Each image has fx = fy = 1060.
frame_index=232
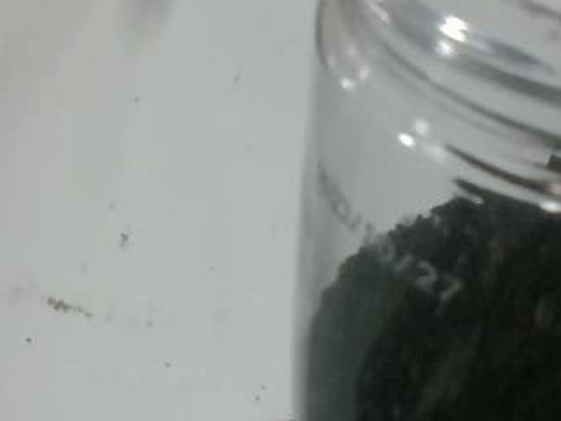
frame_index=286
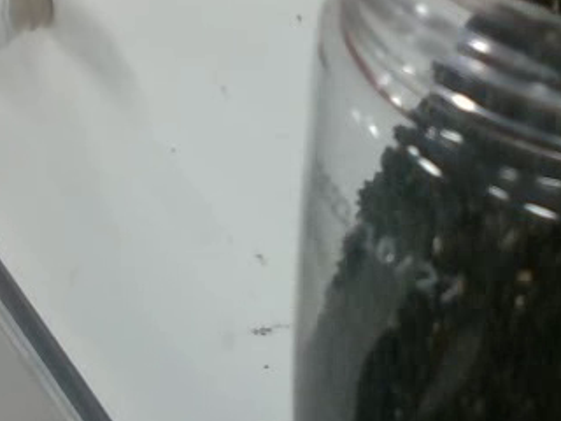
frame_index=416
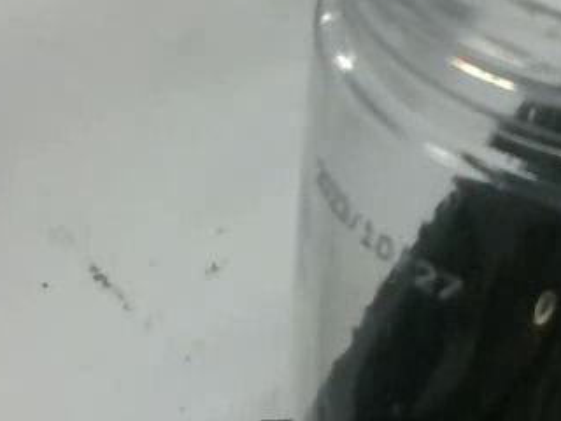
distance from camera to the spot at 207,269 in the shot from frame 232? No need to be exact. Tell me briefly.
About 43 cm from the camera.
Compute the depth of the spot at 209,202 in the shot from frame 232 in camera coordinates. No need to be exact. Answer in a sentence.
I'd say 44 cm.
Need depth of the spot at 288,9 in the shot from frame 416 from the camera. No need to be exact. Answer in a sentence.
I'd estimate 52 cm.
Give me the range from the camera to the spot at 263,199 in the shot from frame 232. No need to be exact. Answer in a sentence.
That's 41 cm.
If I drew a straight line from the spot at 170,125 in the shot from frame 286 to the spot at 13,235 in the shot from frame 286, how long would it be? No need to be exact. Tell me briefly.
Best guess: 26 cm.
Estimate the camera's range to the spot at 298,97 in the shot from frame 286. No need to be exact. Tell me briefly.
Estimated at 39 cm.
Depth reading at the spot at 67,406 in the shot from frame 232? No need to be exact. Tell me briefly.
Approximately 50 cm.
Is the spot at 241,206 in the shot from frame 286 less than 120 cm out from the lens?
yep
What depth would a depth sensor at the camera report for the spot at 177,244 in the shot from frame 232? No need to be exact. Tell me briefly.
Looks like 45 cm.
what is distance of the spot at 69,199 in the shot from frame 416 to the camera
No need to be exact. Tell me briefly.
52 cm or so.
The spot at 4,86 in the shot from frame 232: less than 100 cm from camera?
yep
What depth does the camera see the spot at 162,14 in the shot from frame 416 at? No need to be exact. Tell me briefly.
Estimated at 56 cm.
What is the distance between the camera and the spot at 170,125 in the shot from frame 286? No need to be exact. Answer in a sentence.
The depth is 46 cm.
